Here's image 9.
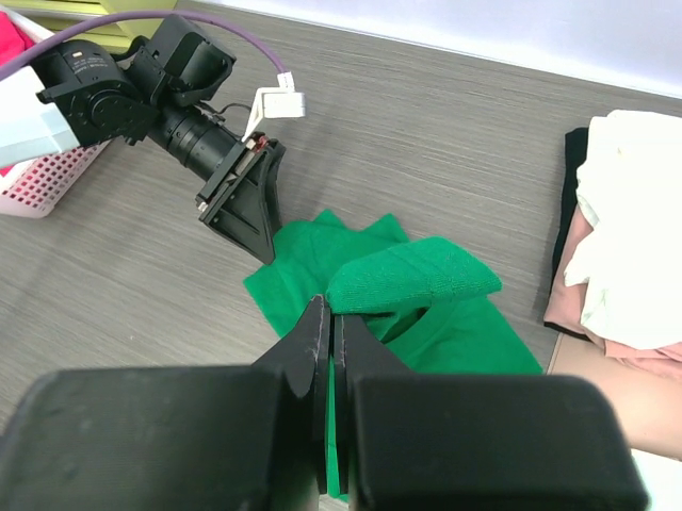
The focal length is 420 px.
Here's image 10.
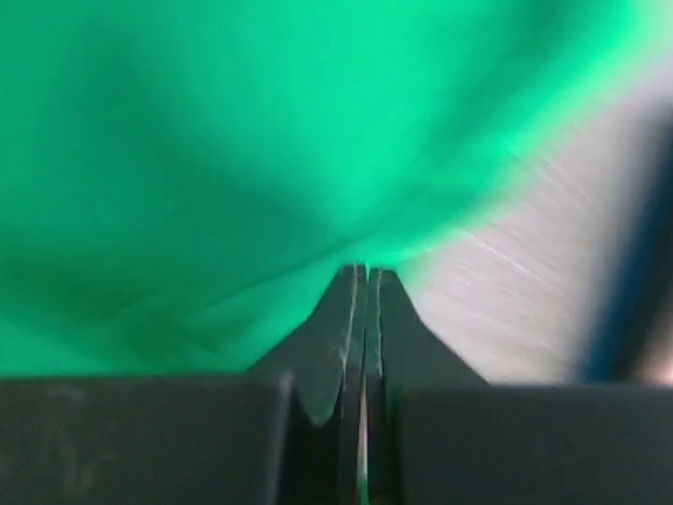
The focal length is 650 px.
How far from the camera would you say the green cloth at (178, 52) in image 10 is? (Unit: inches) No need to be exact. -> About 6 inches.
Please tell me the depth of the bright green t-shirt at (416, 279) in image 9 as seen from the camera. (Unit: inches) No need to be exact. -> About 5 inches.
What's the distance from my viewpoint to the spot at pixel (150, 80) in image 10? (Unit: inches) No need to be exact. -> About 6 inches.
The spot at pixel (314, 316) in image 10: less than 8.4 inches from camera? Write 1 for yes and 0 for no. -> 1
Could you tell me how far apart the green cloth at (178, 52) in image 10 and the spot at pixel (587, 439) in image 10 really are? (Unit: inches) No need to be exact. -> About 5 inches.
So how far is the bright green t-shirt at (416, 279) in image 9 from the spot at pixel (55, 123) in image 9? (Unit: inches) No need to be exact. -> About 13 inches.
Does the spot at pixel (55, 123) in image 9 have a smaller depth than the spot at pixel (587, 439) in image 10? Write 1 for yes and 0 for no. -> 0
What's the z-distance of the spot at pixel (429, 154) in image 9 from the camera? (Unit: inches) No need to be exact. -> About 21 inches.
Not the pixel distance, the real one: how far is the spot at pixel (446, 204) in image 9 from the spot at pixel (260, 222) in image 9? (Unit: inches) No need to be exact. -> About 9 inches.
